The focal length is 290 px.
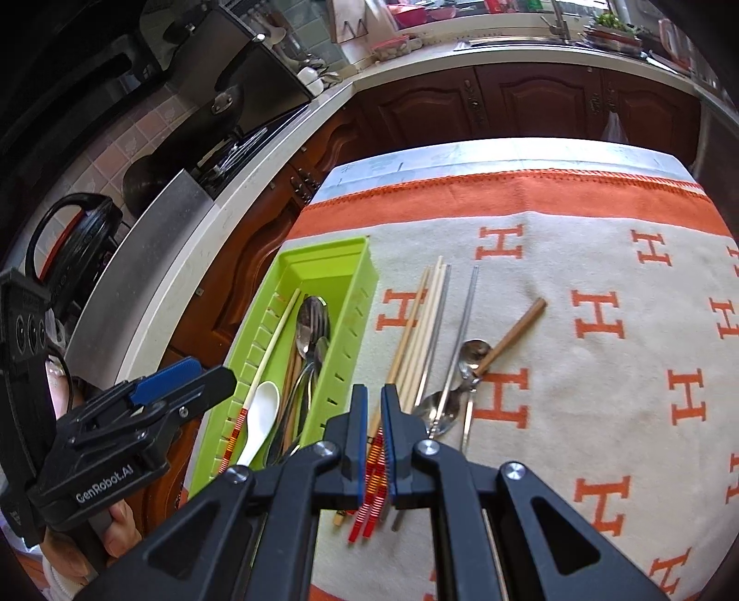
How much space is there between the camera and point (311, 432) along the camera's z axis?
18.1 cm

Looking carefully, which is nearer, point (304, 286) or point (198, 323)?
point (304, 286)

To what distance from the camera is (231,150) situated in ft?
1.859

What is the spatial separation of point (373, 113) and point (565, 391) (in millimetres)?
872

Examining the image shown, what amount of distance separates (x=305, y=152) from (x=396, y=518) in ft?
2.084

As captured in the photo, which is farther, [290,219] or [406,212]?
[290,219]

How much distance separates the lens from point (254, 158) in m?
0.460

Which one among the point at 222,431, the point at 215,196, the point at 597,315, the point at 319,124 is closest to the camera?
the point at 597,315

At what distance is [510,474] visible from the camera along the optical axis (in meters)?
0.063

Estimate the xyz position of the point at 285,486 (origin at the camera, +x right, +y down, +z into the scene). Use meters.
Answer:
(-0.022, 0.043, 0.061)

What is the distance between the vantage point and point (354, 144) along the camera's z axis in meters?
0.677

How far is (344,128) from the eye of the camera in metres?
0.632

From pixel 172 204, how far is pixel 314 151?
34.2cm

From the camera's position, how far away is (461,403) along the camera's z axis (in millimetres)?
191

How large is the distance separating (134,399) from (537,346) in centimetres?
29.1

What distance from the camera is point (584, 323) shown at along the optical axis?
17.7 cm

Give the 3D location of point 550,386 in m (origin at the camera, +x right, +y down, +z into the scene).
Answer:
(0.129, 0.049, 0.168)
